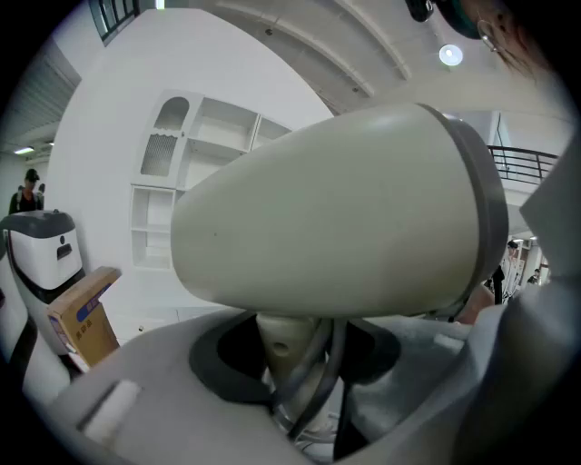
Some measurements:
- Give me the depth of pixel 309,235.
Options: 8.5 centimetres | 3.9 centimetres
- 3.9 centimetres
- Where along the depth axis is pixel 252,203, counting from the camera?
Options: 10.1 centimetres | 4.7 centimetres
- 4.7 centimetres
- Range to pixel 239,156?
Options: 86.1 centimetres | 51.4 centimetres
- 86.1 centimetres
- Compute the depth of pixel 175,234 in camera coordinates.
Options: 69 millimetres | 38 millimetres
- 69 millimetres
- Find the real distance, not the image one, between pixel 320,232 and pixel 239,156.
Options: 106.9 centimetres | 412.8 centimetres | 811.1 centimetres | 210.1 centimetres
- 106.9 centimetres
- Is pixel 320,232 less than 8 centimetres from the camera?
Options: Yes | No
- Yes
